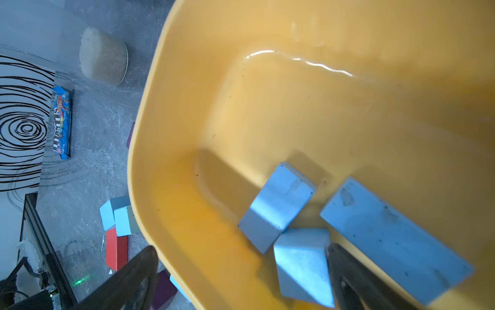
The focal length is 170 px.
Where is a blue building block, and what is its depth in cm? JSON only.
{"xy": [418, 262], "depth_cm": 8.6}
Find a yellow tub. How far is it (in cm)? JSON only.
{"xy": [344, 87], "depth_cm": 11.4}
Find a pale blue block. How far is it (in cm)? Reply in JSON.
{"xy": [117, 202], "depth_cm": 21.8}
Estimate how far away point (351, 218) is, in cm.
10.0
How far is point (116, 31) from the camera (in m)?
0.260
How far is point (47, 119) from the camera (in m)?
0.454
